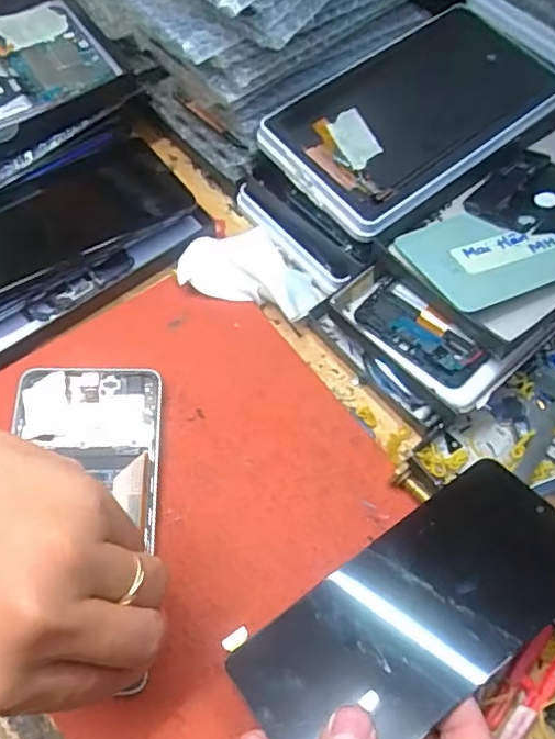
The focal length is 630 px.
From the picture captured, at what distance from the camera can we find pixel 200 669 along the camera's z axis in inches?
10.86

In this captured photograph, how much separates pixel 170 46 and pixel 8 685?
1.031 ft

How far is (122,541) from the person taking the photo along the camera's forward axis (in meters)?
0.23

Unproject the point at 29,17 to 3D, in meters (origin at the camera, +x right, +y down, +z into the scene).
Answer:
(-0.157, -0.222, 0.407)

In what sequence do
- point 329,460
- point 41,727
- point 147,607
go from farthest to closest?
point 329,460 → point 41,727 → point 147,607

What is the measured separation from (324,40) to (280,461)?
0.24 metres

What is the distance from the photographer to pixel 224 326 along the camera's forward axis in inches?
14.44

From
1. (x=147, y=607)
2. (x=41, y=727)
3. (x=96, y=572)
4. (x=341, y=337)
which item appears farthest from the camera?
(x=341, y=337)

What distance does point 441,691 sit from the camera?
24.1 cm

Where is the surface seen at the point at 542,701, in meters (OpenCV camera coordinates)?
(0.119, 0.149, 0.274)

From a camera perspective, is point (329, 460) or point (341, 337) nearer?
point (329, 460)

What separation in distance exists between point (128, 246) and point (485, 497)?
245mm

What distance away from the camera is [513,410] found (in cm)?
34.7

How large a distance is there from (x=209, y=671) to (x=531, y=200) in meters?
0.31

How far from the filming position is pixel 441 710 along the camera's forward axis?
0.773 ft

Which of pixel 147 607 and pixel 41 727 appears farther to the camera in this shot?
pixel 41 727

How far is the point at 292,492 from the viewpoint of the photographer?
0.32m

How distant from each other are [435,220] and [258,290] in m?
0.11

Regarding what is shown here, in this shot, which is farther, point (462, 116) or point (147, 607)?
point (462, 116)

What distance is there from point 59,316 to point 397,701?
263 millimetres

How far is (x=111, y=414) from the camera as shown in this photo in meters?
0.33

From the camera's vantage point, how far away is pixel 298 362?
361 millimetres

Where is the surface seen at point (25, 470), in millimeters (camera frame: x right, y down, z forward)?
(-88, 35, 217)
